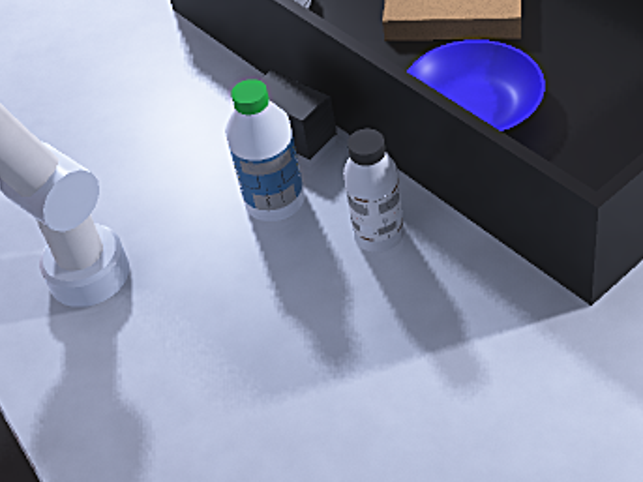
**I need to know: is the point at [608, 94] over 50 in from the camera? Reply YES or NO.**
NO

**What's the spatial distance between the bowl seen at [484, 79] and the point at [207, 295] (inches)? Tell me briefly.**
Best guess: 13.9 in.

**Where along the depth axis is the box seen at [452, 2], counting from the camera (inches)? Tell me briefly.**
Roughly 44.6 in.

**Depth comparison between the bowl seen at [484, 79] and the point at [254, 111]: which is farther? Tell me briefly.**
the bowl seen at [484, 79]

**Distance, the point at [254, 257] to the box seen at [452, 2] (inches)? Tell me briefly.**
About 14.1 in, straight-line.

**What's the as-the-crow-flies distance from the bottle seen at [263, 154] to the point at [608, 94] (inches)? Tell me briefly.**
Somewhere around 13.8 in.

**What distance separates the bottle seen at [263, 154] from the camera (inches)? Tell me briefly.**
37.2 in, roughly.

